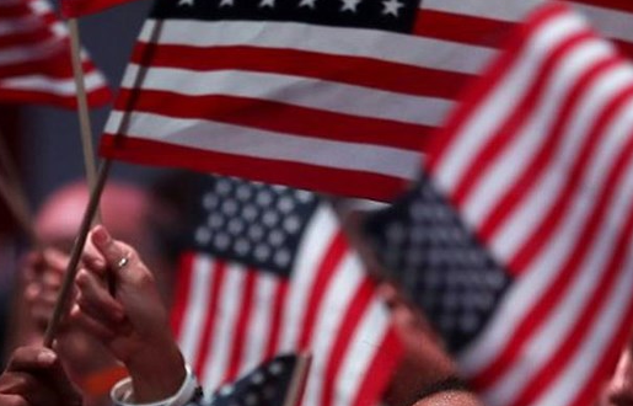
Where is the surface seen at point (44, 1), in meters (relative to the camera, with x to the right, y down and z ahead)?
(-0.59, -0.44, 11.63)

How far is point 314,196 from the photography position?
11.4 meters

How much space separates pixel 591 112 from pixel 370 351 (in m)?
5.01

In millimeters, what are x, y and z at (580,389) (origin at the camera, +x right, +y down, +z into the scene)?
(290, 205, 5867)

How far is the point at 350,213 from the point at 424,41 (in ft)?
5.37

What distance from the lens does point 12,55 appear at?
37.5 ft

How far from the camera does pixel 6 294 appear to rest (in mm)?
20644

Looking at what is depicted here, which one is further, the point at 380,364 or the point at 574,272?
the point at 380,364

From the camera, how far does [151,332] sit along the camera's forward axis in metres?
8.74

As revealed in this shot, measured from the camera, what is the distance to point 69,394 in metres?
8.54

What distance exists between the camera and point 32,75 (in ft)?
37.8

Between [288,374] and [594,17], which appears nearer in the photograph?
[288,374]

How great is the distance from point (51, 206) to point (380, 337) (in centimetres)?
700

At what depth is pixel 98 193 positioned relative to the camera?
7944 mm

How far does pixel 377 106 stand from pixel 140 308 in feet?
1.69

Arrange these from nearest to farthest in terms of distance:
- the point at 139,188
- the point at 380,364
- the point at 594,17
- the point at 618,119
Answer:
the point at 618,119, the point at 594,17, the point at 380,364, the point at 139,188

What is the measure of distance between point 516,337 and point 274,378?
0.90 meters

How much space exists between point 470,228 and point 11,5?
5659mm

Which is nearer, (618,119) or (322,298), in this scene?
(618,119)

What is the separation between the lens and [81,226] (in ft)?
25.6

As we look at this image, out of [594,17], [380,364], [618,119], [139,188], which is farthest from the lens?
[139,188]

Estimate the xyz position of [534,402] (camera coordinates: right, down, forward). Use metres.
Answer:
(0.24, 0.22, 5.81)

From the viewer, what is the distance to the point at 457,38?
8569 millimetres
